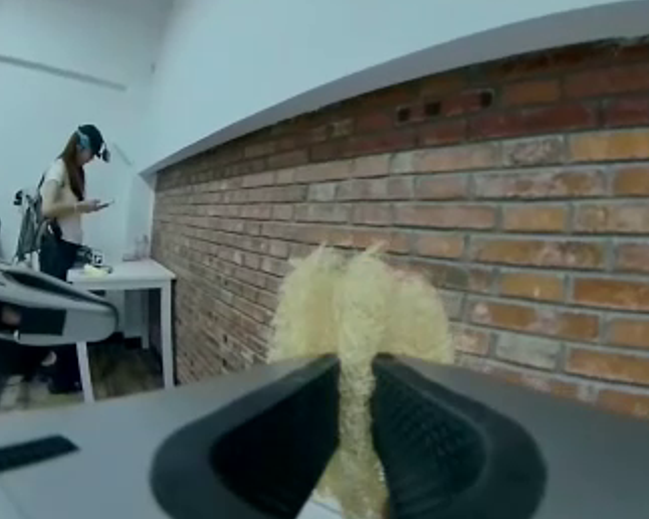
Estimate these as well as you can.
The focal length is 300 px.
Along the camera's viewing axis, pixel (471,171) is fifty-one centimetres out.
The person near (77,212) sits one hundred fifty-three centimetres from the camera.
The camera sees the scrubber near (360,322) at a depth of twelve centimetres.
Pixel (384,417) lies at roughly eleven centimetres from the camera.
Pixel (553,180) sits forty-one centimetres from the camera.
Of pixel (286,375) and pixel (603,95), the one in front from the camera's view is pixel (286,375).
Checking pixel (579,176) against pixel (141,344), the one with less depth is pixel (579,176).
